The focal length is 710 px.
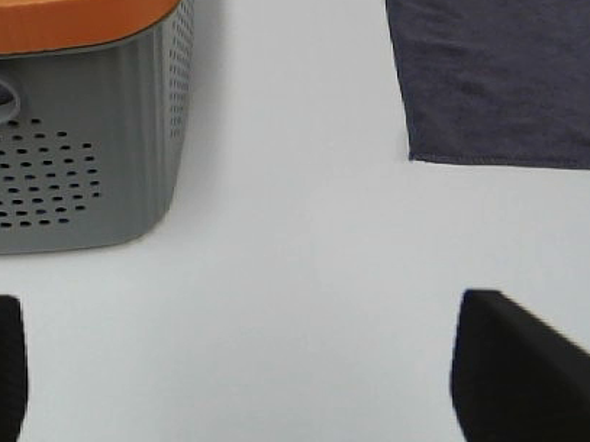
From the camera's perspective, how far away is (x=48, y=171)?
1.153 feet

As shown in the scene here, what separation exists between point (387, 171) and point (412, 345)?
0.411ft

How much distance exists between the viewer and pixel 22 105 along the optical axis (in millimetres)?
310

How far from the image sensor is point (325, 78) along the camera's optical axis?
20.92 inches

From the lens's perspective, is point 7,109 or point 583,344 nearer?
point 7,109

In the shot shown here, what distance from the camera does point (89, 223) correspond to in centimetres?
39.6

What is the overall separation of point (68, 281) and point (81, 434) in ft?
0.293

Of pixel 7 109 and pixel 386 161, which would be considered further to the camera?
pixel 386 161

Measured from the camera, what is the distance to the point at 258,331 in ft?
1.323

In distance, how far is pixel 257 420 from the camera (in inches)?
14.71

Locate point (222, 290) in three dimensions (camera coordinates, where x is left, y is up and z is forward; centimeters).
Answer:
(4.2, -4.0, 41.6)

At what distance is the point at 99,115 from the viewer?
1.068 ft

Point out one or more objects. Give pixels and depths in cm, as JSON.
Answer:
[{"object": "towel", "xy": [554, 28], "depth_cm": 58.6}]

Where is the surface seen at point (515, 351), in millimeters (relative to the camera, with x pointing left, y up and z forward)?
(-30, -18, 103)

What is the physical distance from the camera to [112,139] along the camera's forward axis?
13.50 inches

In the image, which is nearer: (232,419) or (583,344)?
(232,419)

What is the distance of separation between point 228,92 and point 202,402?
0.762 feet

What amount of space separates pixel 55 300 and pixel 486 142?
0.302m
